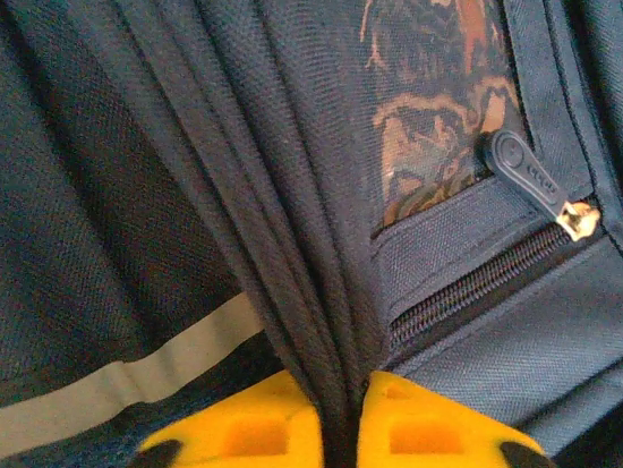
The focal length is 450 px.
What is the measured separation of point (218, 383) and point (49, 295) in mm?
42

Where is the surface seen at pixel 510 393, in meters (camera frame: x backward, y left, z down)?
(-0.127, -0.058, 0.046)

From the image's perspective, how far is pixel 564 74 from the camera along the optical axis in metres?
0.148

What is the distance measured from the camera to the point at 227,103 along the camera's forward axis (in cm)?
7.8

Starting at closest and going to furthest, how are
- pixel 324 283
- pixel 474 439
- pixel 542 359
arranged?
pixel 474 439, pixel 324 283, pixel 542 359

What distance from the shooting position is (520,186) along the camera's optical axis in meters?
0.137

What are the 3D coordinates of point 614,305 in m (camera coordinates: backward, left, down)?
(-0.151, -0.106, 0.025)

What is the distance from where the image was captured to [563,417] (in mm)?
136

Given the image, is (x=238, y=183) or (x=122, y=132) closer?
(x=238, y=183)

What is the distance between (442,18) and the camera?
0.424ft

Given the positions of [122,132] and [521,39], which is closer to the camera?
[122,132]

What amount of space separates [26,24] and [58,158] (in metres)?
0.027

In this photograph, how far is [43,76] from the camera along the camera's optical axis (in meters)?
0.096

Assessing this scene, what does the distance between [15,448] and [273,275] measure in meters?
0.067

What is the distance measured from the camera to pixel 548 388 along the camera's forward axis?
13.3 centimetres

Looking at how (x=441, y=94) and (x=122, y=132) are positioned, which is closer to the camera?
(x=122, y=132)

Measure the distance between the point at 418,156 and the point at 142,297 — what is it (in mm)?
82

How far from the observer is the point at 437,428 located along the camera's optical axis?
2.79 inches

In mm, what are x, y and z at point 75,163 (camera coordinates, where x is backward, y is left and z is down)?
(-100, 52, -16)

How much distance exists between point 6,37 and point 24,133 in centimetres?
1.9

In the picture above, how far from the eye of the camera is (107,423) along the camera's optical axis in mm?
101

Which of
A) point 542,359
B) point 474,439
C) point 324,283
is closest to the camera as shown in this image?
point 474,439
